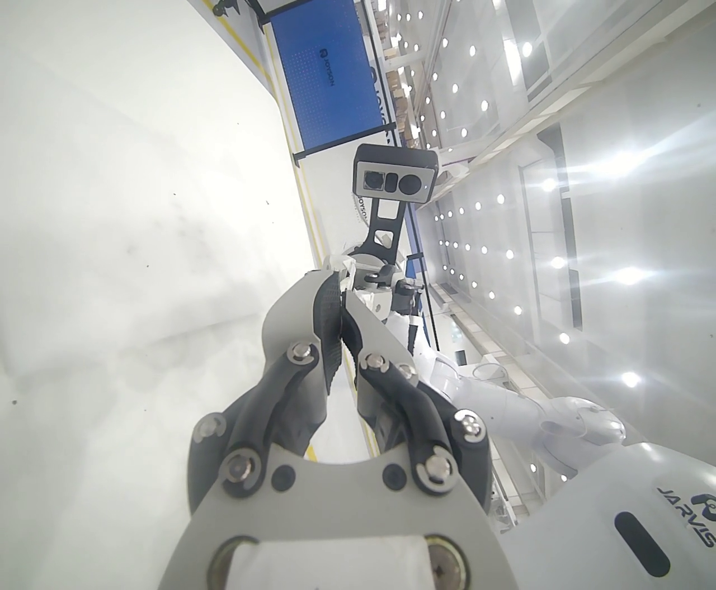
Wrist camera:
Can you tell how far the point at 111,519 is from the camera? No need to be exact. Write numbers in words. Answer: sixteen centimetres
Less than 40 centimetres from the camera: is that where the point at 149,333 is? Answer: yes
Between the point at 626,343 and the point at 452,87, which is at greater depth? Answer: the point at 452,87
